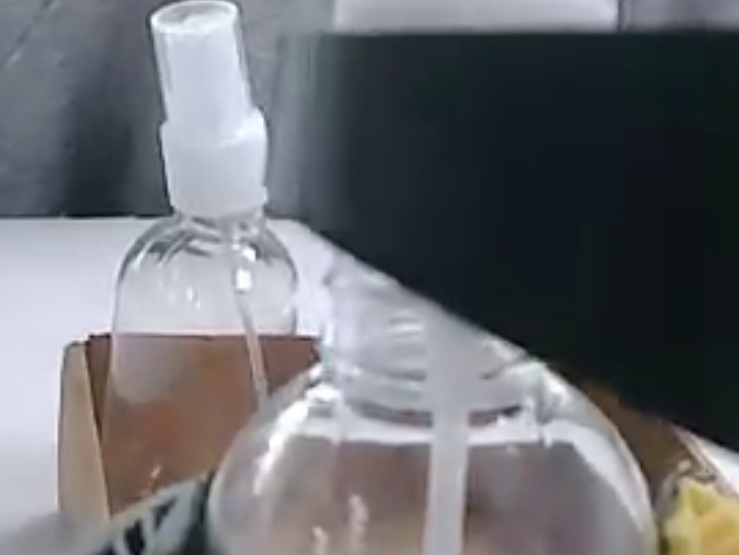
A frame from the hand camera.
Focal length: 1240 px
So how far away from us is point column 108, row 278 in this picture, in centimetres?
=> Around 44.5 cm.
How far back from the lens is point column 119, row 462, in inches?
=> Around 11.6 in.
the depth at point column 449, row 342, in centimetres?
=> Around 10.5 cm.
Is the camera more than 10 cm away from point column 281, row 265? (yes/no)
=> Yes.
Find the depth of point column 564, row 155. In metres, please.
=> Around 0.067 m.
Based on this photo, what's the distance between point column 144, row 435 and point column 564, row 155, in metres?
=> Around 0.237 m.
